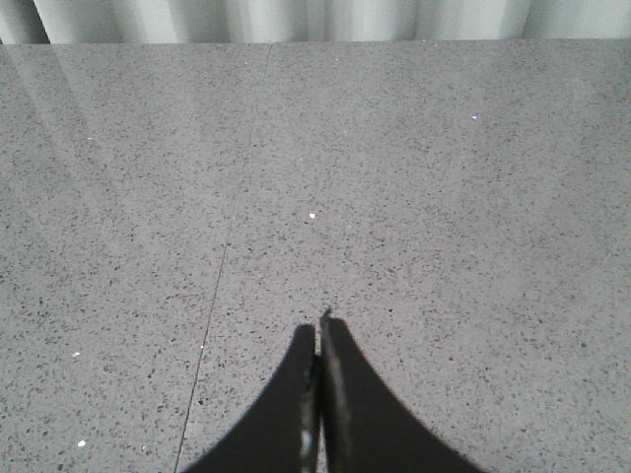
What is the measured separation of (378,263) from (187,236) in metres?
0.146

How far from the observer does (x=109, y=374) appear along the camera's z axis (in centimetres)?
29.4

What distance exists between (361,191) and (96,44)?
0.413m

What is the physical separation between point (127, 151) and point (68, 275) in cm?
14.5

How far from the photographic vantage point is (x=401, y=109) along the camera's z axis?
0.488 meters

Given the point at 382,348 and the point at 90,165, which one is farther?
the point at 90,165

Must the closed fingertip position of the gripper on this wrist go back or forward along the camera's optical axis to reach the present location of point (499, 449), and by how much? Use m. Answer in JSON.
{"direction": "forward", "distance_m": 0.143}

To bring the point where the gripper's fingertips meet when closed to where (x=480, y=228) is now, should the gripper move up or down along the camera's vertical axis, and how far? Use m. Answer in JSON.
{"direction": "up", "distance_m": 0.030}

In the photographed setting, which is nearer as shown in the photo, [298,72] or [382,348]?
[382,348]

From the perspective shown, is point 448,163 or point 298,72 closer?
point 448,163

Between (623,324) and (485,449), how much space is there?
130 millimetres

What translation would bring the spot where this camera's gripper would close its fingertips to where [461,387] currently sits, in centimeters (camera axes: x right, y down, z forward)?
(8.4, 6.2, 16.7)

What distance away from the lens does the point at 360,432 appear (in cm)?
7.0

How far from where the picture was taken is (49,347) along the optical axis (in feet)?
1.013

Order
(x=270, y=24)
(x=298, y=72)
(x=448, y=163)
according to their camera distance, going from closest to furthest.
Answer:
(x=448, y=163) → (x=298, y=72) → (x=270, y=24)

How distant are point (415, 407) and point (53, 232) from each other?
0.295 meters

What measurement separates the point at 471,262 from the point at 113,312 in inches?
9.80

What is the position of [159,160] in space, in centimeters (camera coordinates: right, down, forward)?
(-13.8, -5.9, 43.9)

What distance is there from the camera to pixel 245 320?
31.9 centimetres

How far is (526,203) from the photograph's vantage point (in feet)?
1.278

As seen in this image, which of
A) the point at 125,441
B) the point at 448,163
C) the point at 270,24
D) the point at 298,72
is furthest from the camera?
the point at 270,24

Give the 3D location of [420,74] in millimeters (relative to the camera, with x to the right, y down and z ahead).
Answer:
(119, -166, 536)

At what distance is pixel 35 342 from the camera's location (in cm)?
31.1

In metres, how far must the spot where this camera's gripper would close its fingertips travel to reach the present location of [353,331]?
0.199

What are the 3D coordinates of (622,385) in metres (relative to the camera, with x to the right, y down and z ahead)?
(0.179, 0.093, 0.282)

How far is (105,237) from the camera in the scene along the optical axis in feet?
1.225

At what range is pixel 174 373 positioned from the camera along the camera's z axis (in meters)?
0.294
